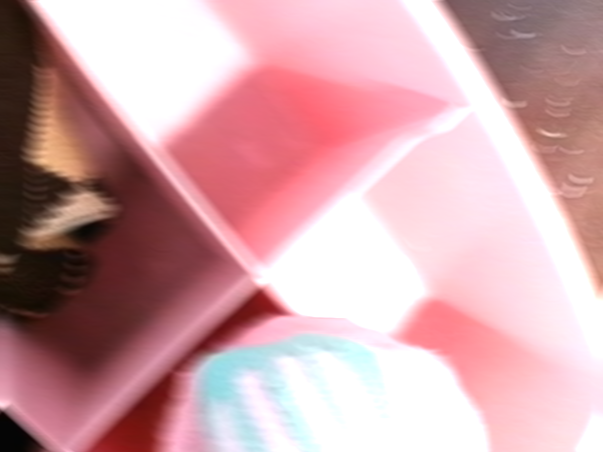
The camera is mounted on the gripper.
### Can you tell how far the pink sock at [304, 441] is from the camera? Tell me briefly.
Somewhere near 63 millimeters.

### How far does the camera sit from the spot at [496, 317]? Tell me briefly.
It's 157 millimeters away.

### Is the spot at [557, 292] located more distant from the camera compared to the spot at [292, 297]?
No.

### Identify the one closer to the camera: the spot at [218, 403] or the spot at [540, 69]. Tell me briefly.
The spot at [218, 403].

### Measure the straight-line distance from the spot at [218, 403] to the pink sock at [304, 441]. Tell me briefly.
~18 millimeters

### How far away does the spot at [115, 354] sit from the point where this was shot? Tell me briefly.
The camera is 130 millimeters from the spot at [115, 354].

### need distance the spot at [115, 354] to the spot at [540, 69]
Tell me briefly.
Approximately 236 millimeters.

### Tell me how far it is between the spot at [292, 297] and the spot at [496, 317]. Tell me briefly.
About 76 millimeters.

